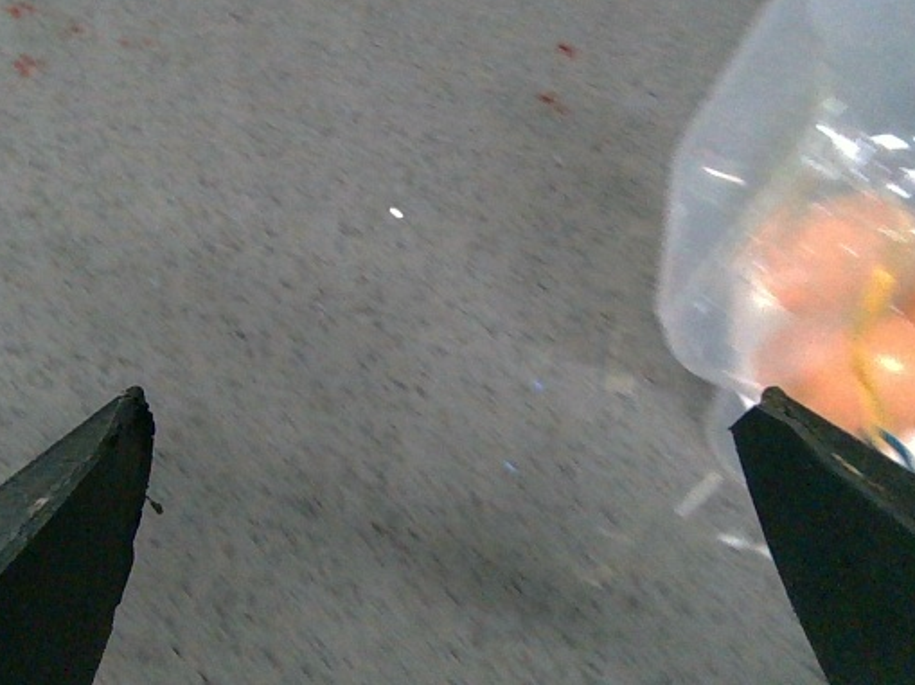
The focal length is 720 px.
| the egg at (806, 356) observed depth (millimetres) | 191 |
| the egg at (806, 356) offset left or right (millimetres) | right: 106 |
